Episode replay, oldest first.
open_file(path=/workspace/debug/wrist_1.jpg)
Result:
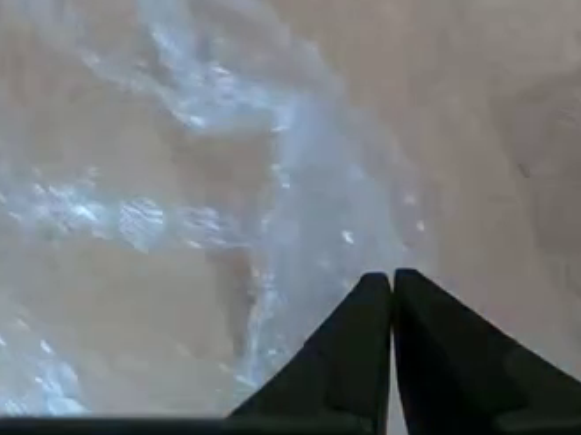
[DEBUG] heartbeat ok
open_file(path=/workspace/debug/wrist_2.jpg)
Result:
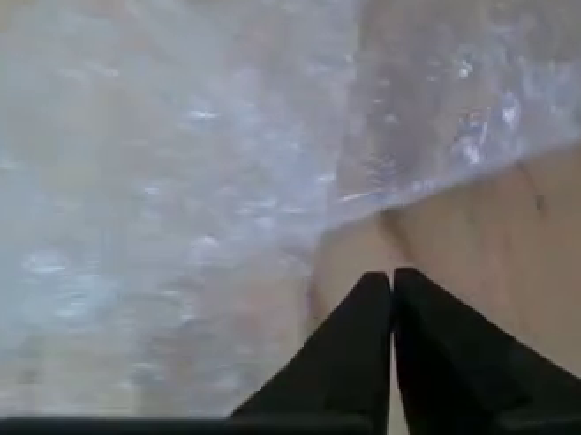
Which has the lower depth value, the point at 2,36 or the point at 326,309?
The point at 326,309.

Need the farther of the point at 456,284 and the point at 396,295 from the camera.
The point at 456,284.

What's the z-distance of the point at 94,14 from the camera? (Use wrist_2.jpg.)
Approximately 26.0 centimetres.

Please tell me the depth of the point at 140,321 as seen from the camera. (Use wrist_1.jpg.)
Approximately 16.3 centimetres.

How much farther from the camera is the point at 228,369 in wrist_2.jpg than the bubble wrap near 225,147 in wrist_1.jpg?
4.0 centimetres.

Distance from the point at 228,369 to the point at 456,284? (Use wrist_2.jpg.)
Approximately 8.0 centimetres.

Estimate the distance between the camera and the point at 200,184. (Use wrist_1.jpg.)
Approximately 15.6 centimetres.

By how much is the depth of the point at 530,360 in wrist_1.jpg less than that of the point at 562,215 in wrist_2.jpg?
9.7 centimetres.

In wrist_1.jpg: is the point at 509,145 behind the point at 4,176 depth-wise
No.

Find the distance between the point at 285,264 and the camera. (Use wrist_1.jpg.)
Approximately 14.9 centimetres.

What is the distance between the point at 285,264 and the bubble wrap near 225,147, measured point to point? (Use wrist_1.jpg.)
Approximately 3.5 centimetres.

